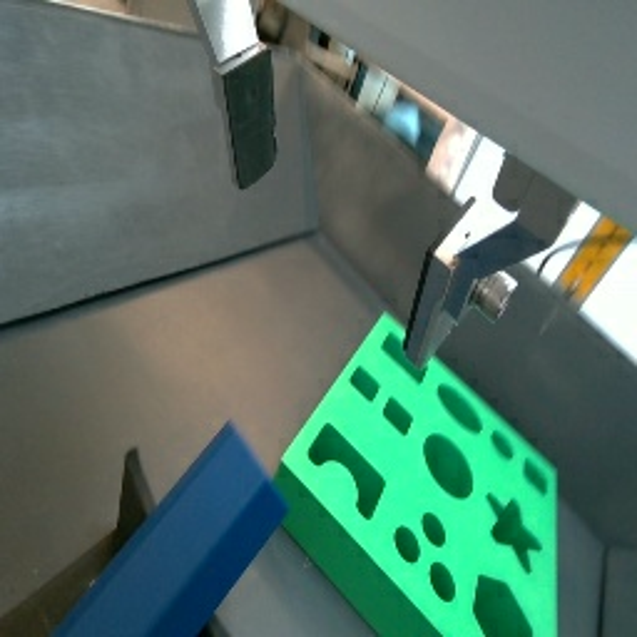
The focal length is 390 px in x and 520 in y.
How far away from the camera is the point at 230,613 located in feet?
0.877

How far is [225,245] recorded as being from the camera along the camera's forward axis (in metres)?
0.486

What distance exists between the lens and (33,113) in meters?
0.341

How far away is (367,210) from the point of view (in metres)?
0.582

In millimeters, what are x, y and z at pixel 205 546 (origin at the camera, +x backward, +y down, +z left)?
(-178, 79, 49)

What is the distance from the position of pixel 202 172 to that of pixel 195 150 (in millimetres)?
21

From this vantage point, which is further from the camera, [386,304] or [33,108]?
[386,304]

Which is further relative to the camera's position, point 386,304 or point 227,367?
point 386,304

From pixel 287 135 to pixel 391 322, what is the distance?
0.275 meters

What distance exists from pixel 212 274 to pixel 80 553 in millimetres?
264

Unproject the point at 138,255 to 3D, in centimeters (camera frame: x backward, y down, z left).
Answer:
(-40.1, -4.9, 18.0)

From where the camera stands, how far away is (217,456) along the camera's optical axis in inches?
7.53

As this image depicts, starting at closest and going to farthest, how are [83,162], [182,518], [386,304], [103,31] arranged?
[182,518] → [83,162] → [103,31] → [386,304]

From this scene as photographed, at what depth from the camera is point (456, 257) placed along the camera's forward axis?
11.3 centimetres

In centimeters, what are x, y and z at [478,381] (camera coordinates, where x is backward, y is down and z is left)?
(-51.8, 6.4, -22.4)

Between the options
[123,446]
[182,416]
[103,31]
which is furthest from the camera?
[103,31]

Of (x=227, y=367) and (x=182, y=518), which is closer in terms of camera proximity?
(x=182, y=518)

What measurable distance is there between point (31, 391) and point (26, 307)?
6.1 cm

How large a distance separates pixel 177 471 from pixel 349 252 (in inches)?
14.79

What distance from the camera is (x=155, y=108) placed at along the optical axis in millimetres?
427

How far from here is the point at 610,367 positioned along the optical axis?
444 millimetres

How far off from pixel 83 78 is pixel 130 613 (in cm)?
36.9

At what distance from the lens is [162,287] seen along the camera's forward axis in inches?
16.52
